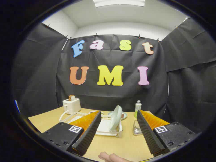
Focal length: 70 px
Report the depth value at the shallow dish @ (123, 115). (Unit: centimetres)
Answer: 64.2 cm
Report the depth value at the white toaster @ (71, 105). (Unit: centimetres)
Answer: 61.0 cm
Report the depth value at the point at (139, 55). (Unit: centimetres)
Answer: 91.9 cm
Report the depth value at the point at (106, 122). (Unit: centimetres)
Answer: 51.1 cm
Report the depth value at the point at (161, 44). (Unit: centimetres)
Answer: 82.8 cm
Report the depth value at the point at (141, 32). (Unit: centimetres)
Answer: 95.0 cm
